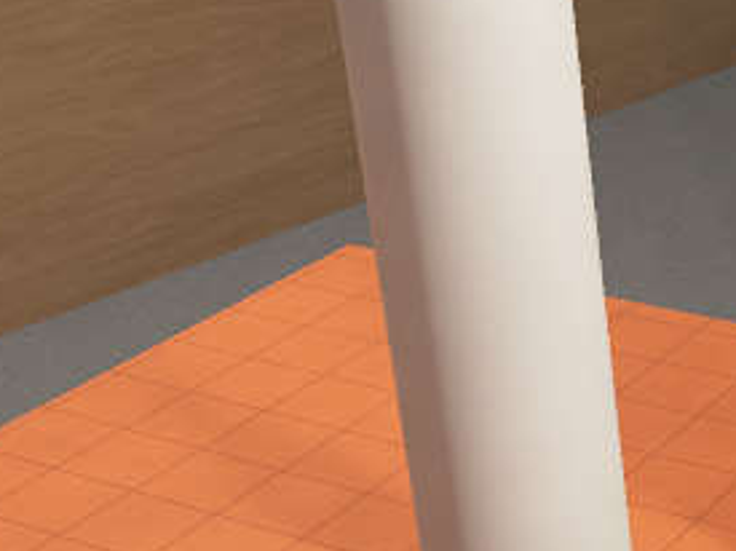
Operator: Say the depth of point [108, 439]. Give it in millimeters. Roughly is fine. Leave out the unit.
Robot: 1157
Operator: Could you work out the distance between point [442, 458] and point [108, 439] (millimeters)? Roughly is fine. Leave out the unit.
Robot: 605
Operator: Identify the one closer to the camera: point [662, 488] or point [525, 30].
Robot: point [525, 30]
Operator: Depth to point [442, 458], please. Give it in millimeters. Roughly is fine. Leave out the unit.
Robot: 577
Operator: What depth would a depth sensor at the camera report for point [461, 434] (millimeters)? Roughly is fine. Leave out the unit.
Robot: 569
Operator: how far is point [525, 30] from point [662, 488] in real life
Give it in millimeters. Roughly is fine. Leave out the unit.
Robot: 573
